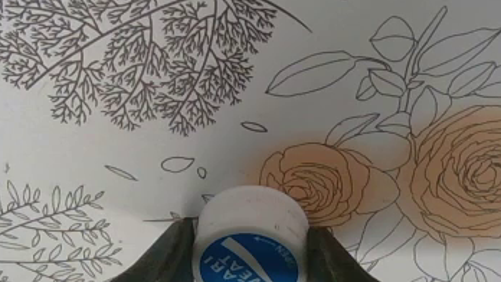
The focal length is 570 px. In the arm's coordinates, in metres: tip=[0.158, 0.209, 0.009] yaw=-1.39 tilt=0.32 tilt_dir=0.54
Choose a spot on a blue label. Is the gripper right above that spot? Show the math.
Blue label: pixel (248, 269)
Spot straight below the gripper: (252, 238)
Gap right in the image ≈ 0.001 m
Gap up in the image ≈ 0.001 m
Image right, in the arm's axes = (cos(yaw), sin(yaw)) = (cos(-1.39), sin(-1.39)) = (0.180, -0.984)
Image up, in the arm's axes = (-sin(yaw), cos(yaw)) = (0.984, 0.180)
Move = gap right × image right + gap up × image up = 0.001 × (0.180, -0.984) + 0.001 × (0.984, 0.180) = (0.001, -0.001) m
New position = tip + move = (0.158, 0.209) + (0.001, -0.001) = (0.159, 0.208) m
Distance to move = √(0.001² + (-0.001)²) = 0.001 m
Lined up (within 0.02 m)? 0.001 < 0.02, so yes
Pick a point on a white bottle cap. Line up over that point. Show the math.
White bottle cap: pixel (251, 236)
Spot straight below the gripper: (252, 238)
Gap right in the image ≈ 0.001 m
Gap up in the image ≈ 0.011 m
Image right, in the arm's axes = (cos(yaw), sin(yaw)) = (cos(-1.39), sin(-1.39)) = (0.180, -0.984)
Image up, in the arm's axes = (-sin(yaw), cos(yaw)) = (0.984, 0.180)
Move = gap right × image right + gap up × image up = 0.001 × (0.180, -0.984) + 0.011 × (0.984, 0.180) = (0.011, 0.001) m
New position = tip + move = (0.158, 0.209) + (0.011, 0.001) = (0.169, 0.210) m
Distance to move = √(0.011² + 0.001²) = 0.011 m
Lined up before moving (within 0.02 m)? 0.011 < 0.02, so yes
